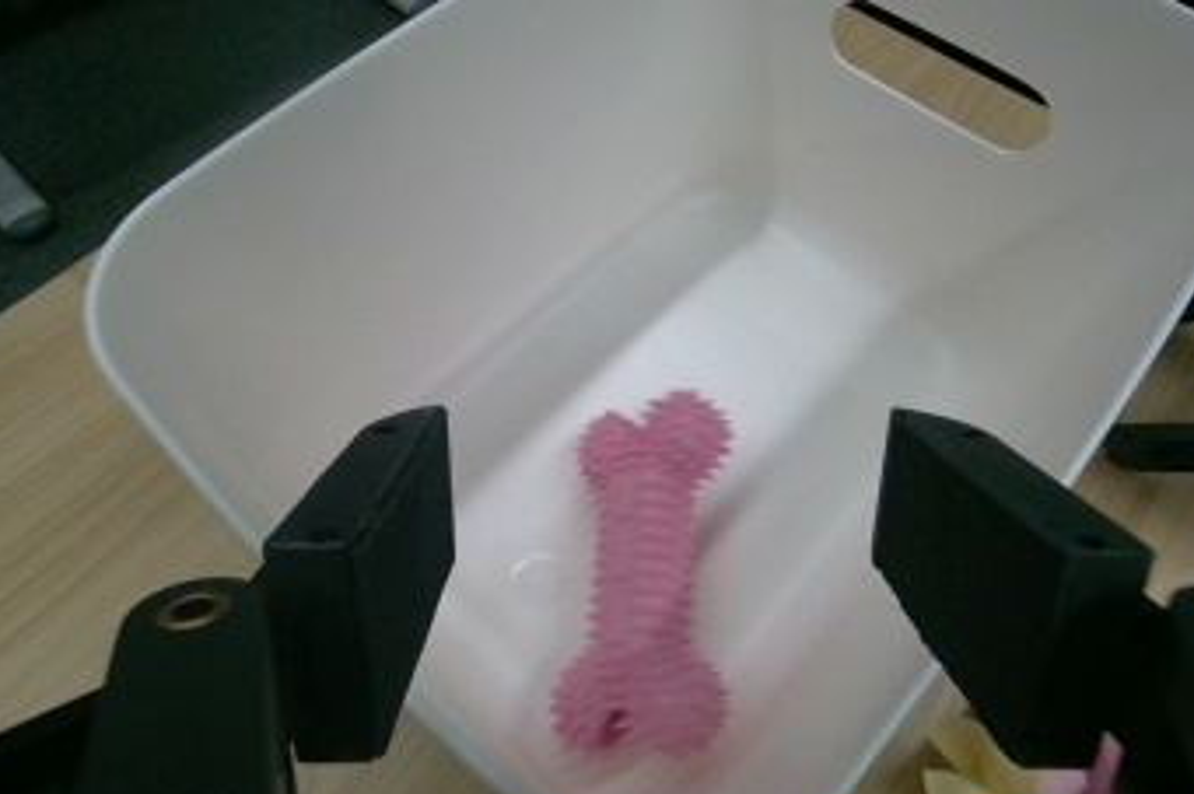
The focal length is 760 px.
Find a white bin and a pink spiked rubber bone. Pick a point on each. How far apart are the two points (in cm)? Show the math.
White bin: pixel (593, 204), depth ≈ 31.1 cm
Pink spiked rubber bone: pixel (639, 690), depth ≈ 24.0 cm
Difference in the image plane ≈ 17.4 cm
Depth difference = 31.1 - 24.0 = 7.1 cm
Total distance = √(difference in the image plane² + depth difference²) = √(17.4² + 7.1²) = 18.8 cm
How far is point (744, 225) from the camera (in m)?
0.347
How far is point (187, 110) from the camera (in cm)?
131.4
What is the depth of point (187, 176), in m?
0.166
